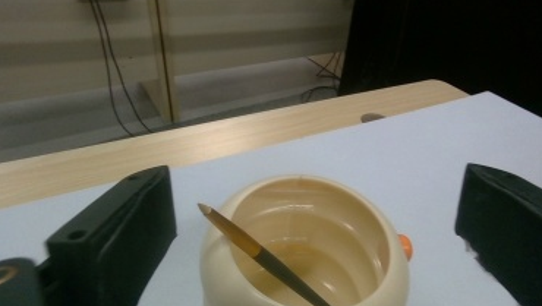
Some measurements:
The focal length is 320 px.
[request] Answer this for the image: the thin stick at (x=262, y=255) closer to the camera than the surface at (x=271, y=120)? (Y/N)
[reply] Y
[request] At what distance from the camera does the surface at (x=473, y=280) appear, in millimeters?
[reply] Around 248 millimeters
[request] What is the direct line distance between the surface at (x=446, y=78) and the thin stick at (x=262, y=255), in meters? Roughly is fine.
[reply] Around 1.33 meters
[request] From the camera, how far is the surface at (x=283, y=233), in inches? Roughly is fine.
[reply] Around 8 inches
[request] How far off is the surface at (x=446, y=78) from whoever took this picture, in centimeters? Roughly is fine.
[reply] Around 123 centimeters
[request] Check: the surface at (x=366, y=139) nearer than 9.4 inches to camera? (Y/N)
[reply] N
